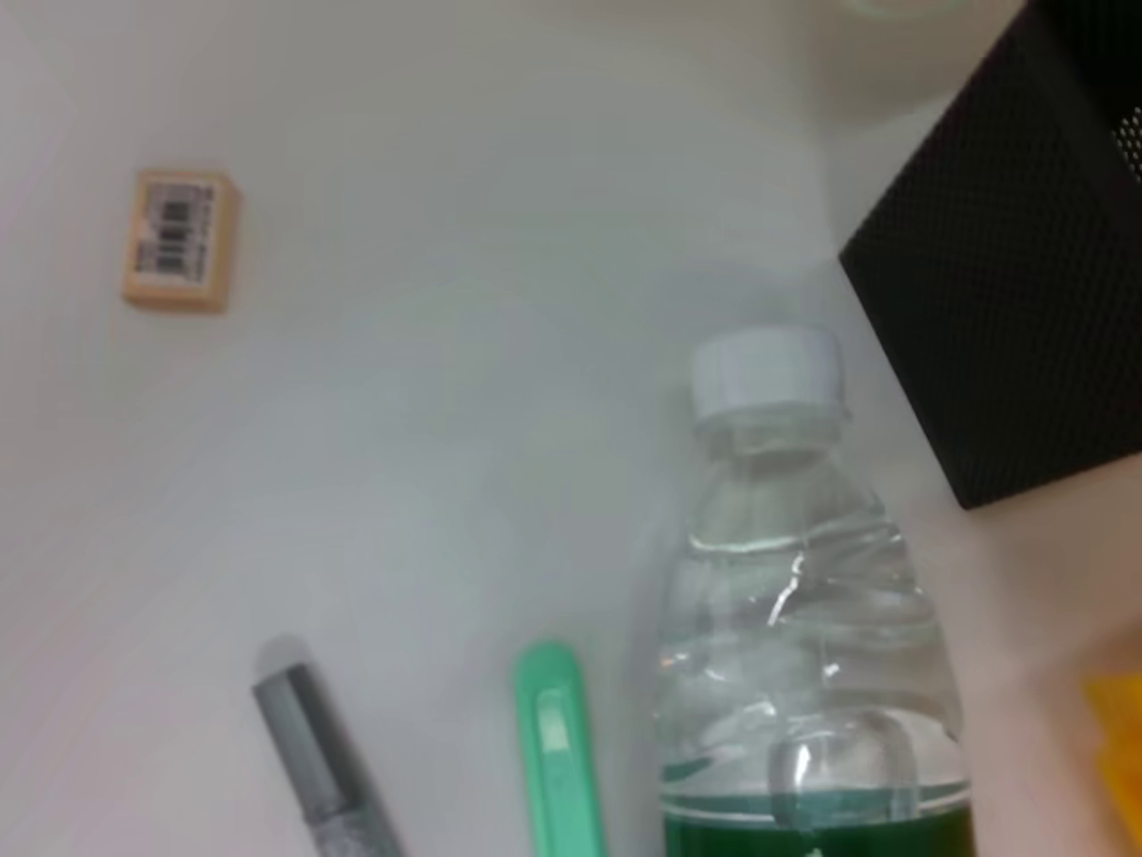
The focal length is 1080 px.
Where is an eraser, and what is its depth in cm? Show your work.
Location: (181, 238)
Edge pixels: (172, 310), (190, 172)
Span in the image = sqrt((190 - 172)^2 + (310 - 172)^2) = 139 px
Physical span ≈ 3.4 cm
Depth = focal length * physical span / span in the image = 1080 * 3.4 / 139 = 26.4 cm
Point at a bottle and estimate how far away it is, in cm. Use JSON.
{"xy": [803, 591], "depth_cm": 20.5}
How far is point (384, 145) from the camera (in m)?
0.274
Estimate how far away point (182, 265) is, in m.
0.253
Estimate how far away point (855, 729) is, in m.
0.188
